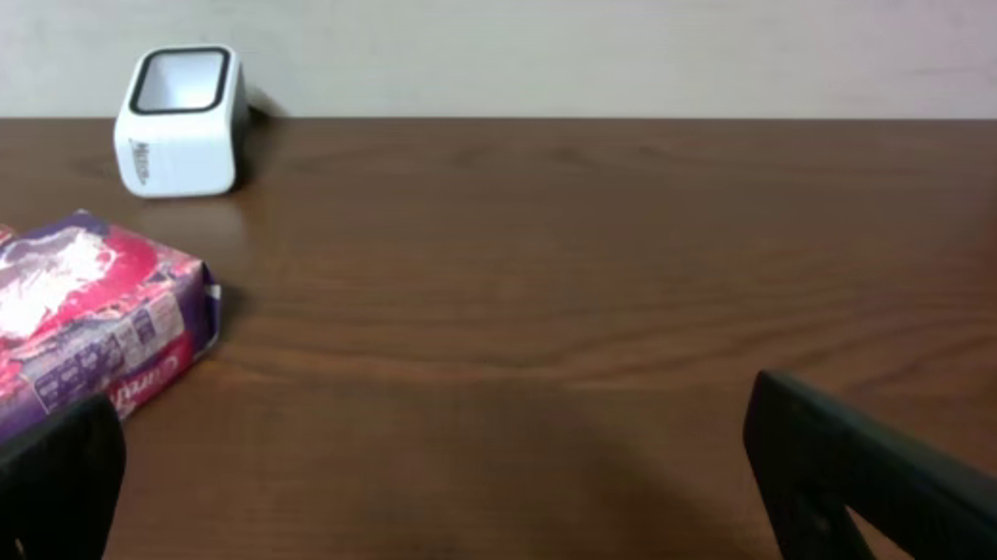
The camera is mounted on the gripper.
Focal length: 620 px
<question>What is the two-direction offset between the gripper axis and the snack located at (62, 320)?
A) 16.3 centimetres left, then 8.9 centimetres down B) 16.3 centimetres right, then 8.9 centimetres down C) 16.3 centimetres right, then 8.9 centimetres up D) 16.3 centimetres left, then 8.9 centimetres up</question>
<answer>A) 16.3 centimetres left, then 8.9 centimetres down</answer>
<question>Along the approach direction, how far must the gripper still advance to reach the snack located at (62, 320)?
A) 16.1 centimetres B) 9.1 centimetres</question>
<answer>A) 16.1 centimetres</answer>
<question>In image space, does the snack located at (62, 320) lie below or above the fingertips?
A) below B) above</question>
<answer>B) above</answer>
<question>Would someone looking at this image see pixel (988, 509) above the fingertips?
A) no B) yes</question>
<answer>A) no</answer>
